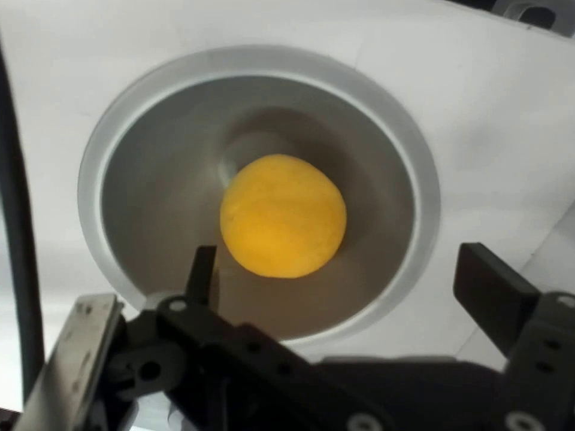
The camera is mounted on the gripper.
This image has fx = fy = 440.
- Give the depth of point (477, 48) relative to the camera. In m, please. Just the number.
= 0.162
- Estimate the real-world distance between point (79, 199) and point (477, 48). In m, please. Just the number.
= 0.176
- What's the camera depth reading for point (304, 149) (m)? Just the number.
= 0.208
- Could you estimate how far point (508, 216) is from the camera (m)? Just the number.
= 0.195
